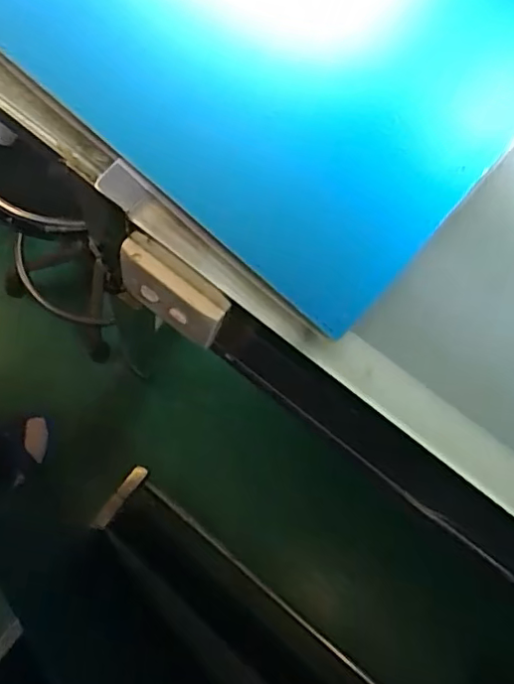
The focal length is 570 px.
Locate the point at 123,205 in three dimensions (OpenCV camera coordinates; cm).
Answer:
(-8.8, -8.9, 35.1)

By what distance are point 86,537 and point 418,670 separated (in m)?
0.673

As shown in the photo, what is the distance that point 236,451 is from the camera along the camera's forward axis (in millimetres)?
1096

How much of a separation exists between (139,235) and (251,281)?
92mm

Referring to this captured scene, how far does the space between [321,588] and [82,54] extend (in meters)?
1.112

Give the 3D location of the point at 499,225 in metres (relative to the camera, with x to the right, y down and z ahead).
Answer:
(0.151, -0.078, 0.390)

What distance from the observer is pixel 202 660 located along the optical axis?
2.678 feet

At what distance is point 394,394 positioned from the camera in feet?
1.163

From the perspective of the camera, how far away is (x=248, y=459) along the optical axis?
1.090 meters

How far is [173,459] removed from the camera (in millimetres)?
1126

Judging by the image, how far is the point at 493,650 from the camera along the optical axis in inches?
43.09

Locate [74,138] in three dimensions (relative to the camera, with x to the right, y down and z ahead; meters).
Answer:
(-0.125, -0.138, 0.357)

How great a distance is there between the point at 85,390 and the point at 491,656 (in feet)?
2.837

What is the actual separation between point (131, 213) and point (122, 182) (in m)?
0.024

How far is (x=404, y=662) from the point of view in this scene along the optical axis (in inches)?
44.77

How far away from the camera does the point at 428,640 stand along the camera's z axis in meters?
1.132

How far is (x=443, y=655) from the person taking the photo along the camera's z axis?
112.2 cm
